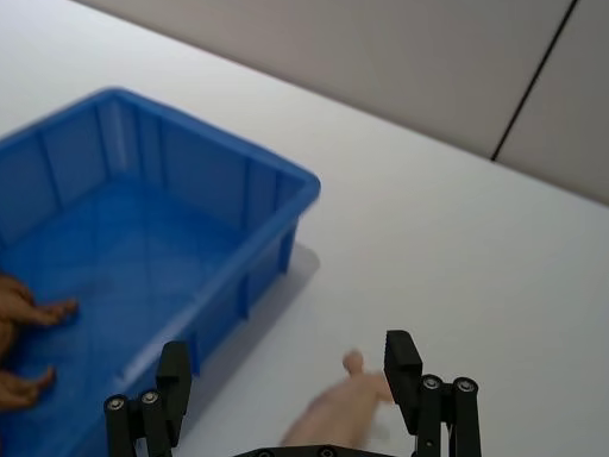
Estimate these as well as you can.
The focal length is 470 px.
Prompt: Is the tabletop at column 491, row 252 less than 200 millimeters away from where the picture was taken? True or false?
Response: False.

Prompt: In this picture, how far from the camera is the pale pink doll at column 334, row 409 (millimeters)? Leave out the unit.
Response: 208

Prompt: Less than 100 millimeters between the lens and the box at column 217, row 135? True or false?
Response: False.

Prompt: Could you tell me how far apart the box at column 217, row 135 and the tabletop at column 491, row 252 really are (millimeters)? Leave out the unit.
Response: 227

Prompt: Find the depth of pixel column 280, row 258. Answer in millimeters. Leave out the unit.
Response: 303

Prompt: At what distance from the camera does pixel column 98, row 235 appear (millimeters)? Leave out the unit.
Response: 317

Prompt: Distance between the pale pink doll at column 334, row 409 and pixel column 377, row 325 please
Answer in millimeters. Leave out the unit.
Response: 103

